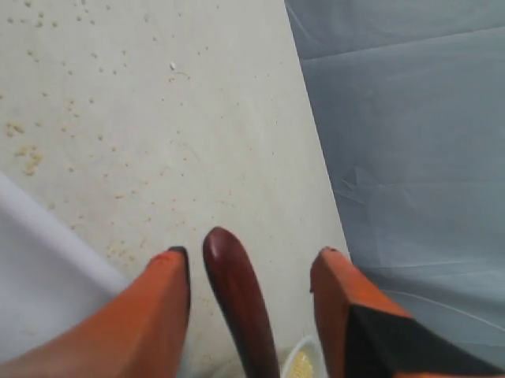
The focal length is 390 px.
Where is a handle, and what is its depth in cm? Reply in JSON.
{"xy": [237, 292], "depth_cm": 10.2}
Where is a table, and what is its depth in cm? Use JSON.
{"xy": [158, 118], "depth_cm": 17.4}
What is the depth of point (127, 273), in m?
0.152
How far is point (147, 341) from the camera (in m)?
0.083
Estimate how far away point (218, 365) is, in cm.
21.5
